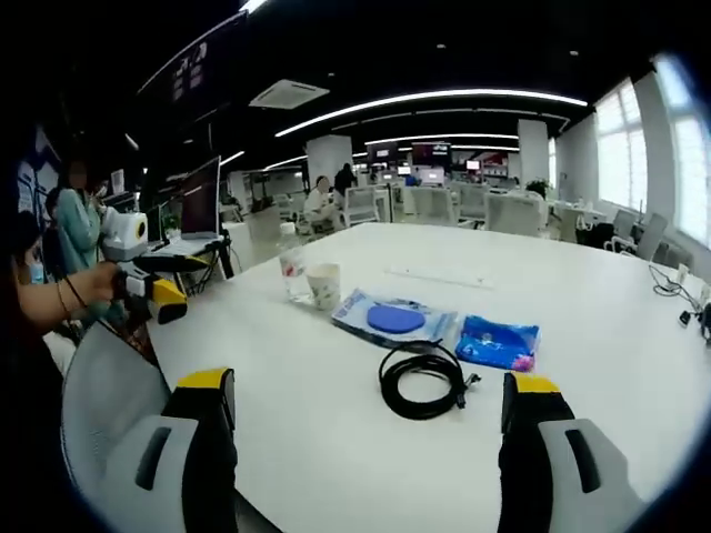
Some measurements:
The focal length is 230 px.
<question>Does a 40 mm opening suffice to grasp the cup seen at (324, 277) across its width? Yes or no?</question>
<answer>no</answer>
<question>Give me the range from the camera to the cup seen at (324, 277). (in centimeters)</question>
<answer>44.2</answer>
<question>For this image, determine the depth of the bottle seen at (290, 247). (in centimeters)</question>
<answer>47.8</answer>
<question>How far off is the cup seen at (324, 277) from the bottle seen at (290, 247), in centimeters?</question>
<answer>10.9</answer>
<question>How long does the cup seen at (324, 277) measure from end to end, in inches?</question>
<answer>3.9</answer>
